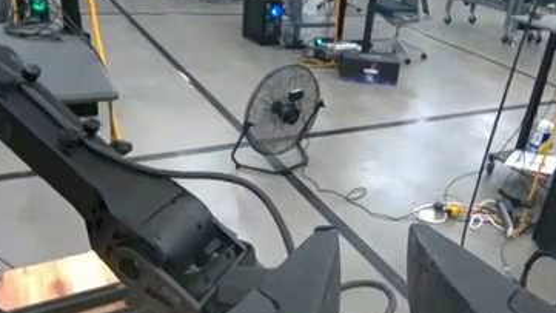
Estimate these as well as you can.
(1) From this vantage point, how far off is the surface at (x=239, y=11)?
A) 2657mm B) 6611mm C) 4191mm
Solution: B
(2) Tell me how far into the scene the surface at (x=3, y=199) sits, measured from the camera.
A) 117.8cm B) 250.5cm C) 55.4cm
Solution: B
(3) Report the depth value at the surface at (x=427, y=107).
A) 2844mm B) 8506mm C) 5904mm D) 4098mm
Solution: D
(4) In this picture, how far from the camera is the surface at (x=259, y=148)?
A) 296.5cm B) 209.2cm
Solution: A
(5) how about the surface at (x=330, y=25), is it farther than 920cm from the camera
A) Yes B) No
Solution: B
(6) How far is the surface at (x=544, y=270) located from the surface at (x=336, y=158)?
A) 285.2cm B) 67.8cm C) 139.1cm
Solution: C
